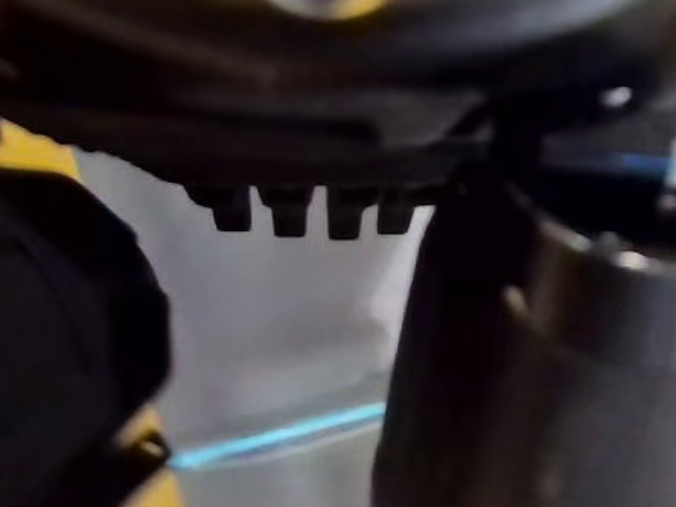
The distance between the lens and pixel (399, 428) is 6.9 cm.
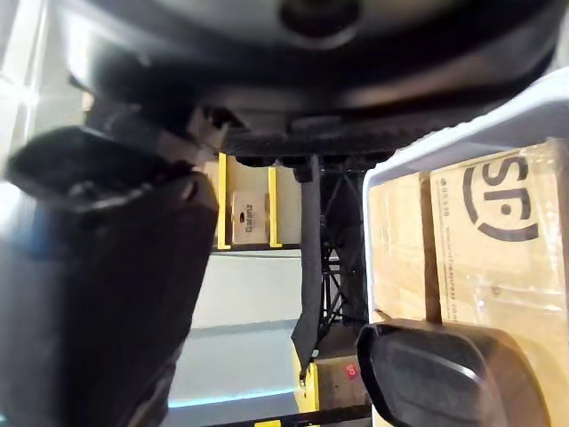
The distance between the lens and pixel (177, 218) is 6.2 cm.
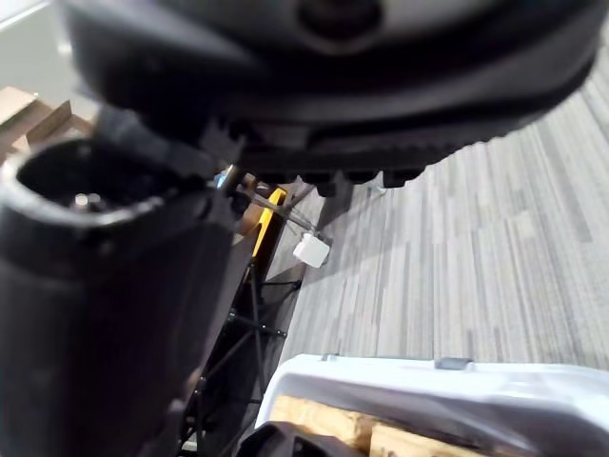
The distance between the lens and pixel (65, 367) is 4.8 cm.
